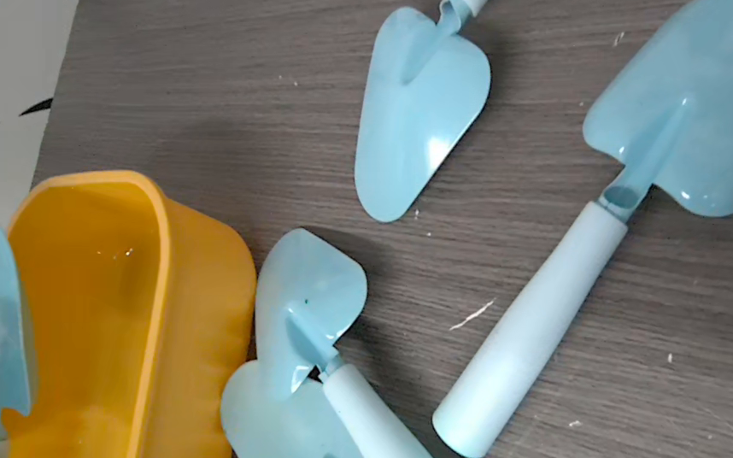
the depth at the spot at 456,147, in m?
0.273 meters
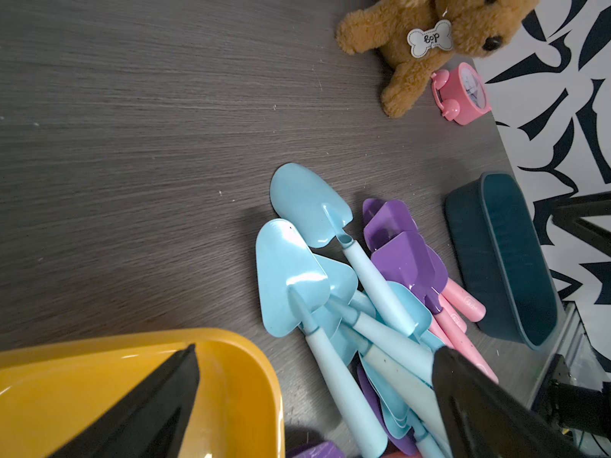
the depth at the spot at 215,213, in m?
0.217 meters
